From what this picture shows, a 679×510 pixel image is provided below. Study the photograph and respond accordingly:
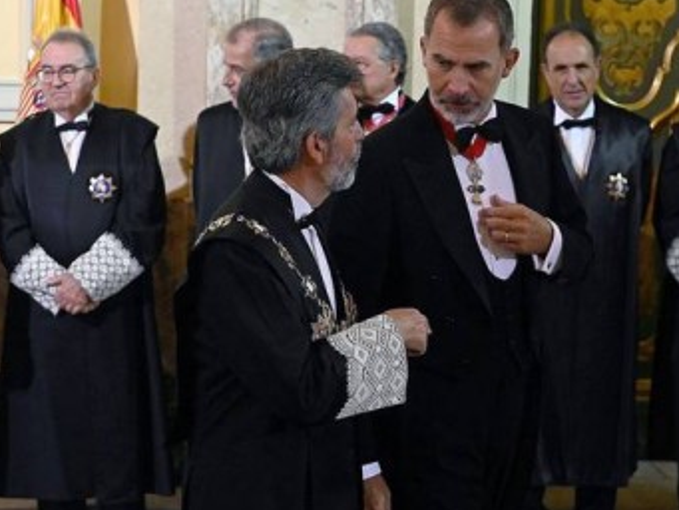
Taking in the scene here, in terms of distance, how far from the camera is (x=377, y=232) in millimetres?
4738

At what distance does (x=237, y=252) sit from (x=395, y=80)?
10.6ft

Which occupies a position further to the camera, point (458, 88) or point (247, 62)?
point (247, 62)

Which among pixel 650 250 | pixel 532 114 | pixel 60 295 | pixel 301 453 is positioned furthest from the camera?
pixel 650 250

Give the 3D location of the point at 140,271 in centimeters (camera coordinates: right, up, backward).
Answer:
(-67, -6, -713)

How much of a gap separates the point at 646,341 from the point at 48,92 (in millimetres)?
2807

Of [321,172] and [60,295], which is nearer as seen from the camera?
[321,172]

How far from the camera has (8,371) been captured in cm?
728

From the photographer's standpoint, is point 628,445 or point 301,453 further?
point 628,445

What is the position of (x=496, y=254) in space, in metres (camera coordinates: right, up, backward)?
(0.36, 0.00, -4.81)

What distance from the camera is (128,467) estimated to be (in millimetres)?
7222

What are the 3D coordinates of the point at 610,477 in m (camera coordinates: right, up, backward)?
(0.94, -0.77, -7.24)

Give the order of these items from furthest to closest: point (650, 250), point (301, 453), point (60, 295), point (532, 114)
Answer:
point (650, 250)
point (60, 295)
point (532, 114)
point (301, 453)

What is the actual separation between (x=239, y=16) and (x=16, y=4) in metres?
0.92

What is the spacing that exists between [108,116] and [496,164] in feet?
8.52

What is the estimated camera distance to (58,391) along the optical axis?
723 cm

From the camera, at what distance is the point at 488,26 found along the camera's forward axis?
15.3 ft

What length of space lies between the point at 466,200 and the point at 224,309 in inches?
39.8

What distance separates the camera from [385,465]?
4.85 m

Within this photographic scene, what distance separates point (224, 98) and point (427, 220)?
10.7 ft

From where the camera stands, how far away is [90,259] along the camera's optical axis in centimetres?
704

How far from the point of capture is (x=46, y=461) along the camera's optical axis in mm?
7207

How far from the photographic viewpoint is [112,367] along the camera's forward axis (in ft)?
23.7
